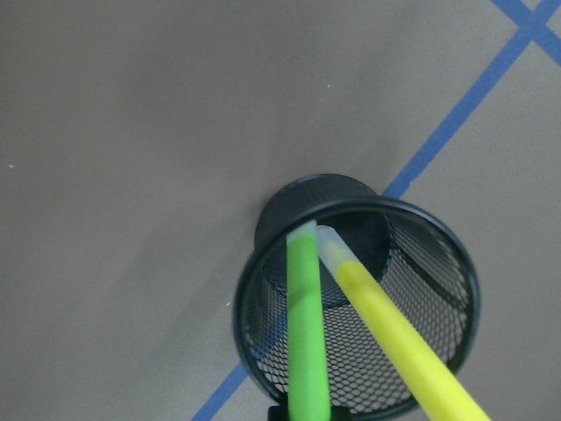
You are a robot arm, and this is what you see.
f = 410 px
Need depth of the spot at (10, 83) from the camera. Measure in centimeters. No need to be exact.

Approx. 22 centimeters

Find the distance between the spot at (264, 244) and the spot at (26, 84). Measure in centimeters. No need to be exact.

Approx. 17 centimeters

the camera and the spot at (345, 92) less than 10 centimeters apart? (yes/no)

No

